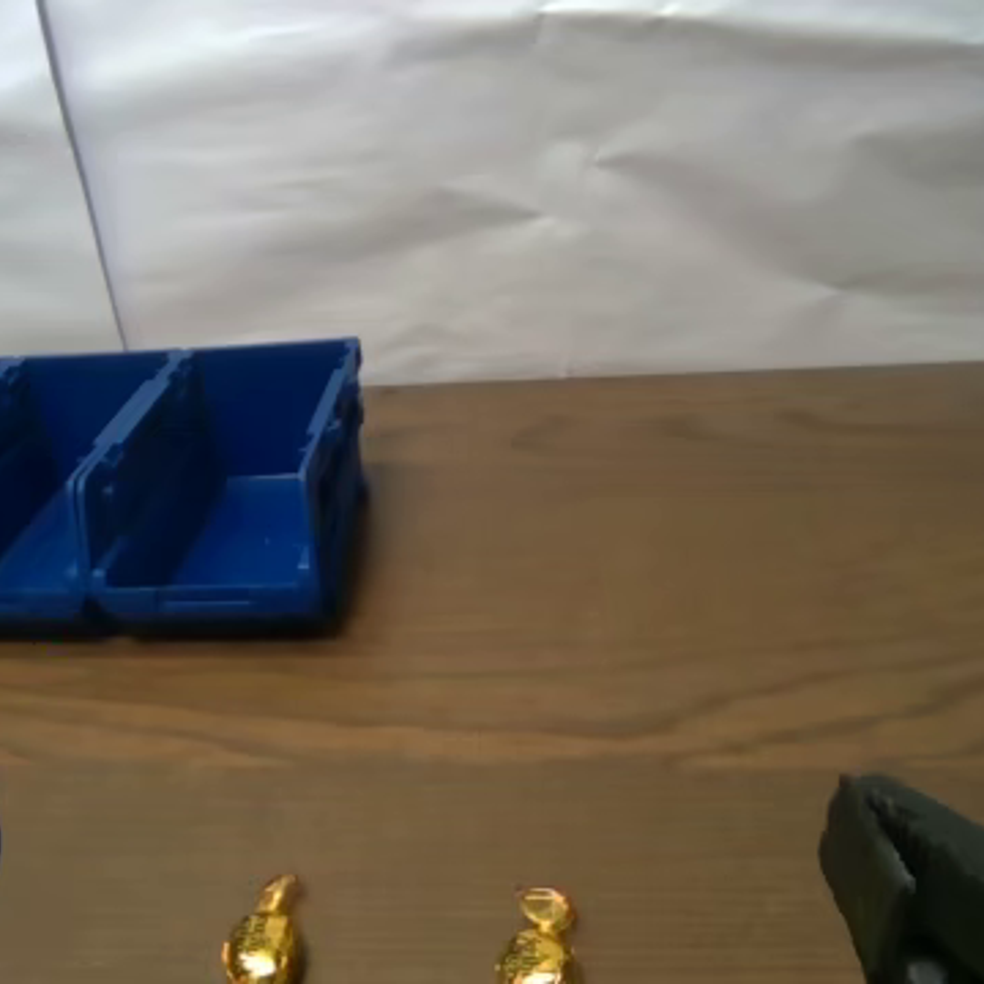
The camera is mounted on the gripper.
* **the blue tray at pixel (x=124, y=487) side relative to gripper (left/right):** left
